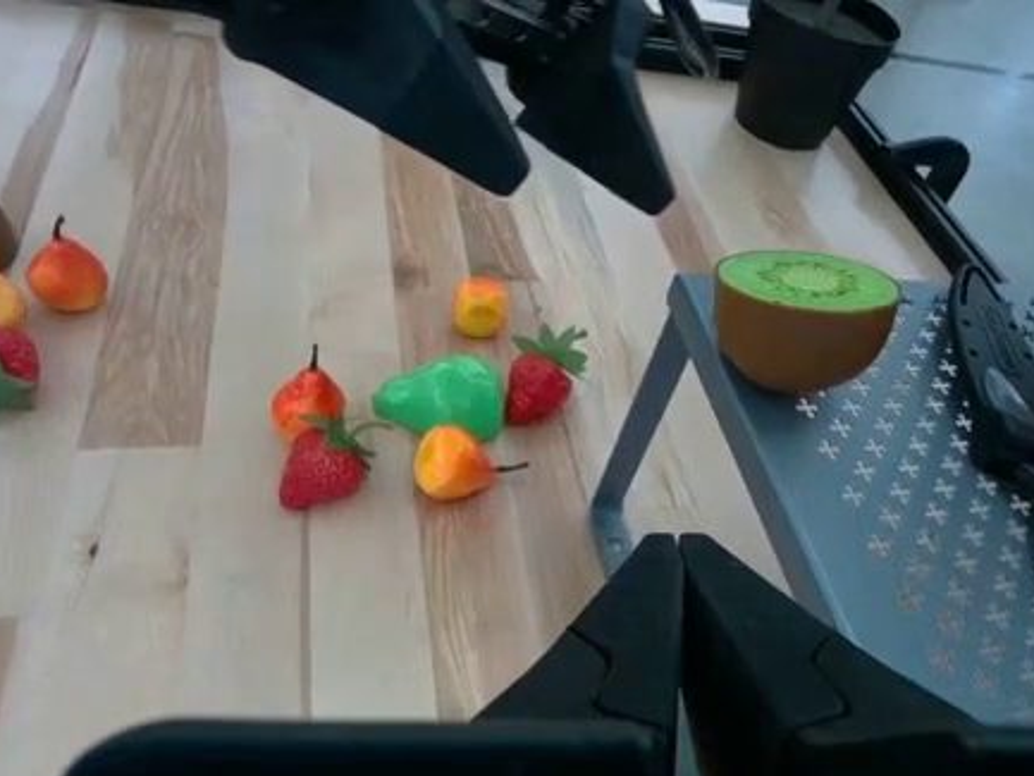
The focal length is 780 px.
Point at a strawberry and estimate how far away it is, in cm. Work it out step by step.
Location: (543, 371)
Endpoints: (541, 420), (551, 329)
Span in pixels = sqrt((551 - 541)**2 + (420 - 329)**2) = 92 px
Actual span ~ 4.4 cm
Depth = focal length * actual span / span in pixels = 780 * 4.4 / 92 = 37.3 cm
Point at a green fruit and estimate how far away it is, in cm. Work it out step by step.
Location: (447, 392)
Endpoints: (373, 398), (502, 398)
Span in pixels = 502 - 373 = 129 px
Actual span ~ 6.0 cm
Depth = focal length * actual span / span in pixels = 780 * 6.0 / 129 = 36.3 cm
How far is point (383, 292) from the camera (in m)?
0.420
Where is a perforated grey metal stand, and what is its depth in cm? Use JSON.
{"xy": [903, 538], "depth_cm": 20.8}
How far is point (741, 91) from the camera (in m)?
0.641
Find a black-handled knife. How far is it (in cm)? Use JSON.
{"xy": [1030, 445], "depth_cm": 22.4}
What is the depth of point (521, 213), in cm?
49.5
